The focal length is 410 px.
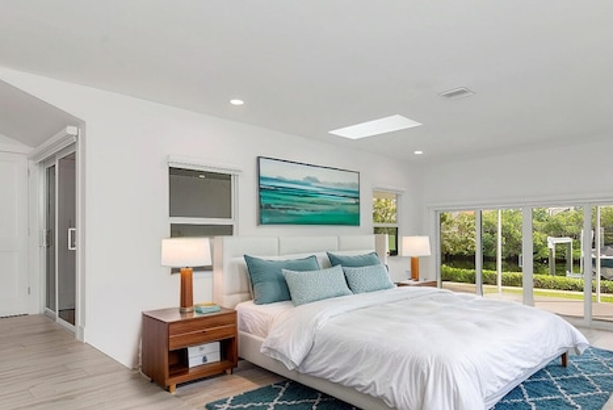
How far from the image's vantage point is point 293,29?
2.64 meters

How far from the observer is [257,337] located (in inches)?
144

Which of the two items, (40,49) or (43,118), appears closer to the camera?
(40,49)

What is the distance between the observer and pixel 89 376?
3.40 metres

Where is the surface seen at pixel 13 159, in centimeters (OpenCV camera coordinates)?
(-354, -53, 548)

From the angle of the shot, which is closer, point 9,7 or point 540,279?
point 9,7

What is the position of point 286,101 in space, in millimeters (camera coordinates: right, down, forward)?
(-170, -970, 4032)

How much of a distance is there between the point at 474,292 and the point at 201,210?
460 cm

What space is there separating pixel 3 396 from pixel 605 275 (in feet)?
21.5

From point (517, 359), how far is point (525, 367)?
0.51ft

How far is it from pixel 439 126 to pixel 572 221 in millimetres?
2593

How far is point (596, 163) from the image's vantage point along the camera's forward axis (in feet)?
16.9

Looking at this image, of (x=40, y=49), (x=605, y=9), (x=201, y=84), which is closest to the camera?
(x=605, y=9)

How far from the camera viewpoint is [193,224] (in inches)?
177

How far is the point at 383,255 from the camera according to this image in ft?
19.4

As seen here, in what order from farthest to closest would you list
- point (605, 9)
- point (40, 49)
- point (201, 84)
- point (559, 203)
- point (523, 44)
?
point (559, 203)
point (201, 84)
point (40, 49)
point (523, 44)
point (605, 9)

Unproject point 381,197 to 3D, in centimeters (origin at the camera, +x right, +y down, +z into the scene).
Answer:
(123, -11, 662)

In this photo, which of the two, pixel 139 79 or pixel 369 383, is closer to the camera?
pixel 369 383

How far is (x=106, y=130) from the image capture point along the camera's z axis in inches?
156

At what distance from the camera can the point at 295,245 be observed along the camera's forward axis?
4.87 metres

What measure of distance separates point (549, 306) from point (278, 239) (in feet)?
13.5

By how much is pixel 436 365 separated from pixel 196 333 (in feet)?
6.68

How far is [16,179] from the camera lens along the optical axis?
217 inches
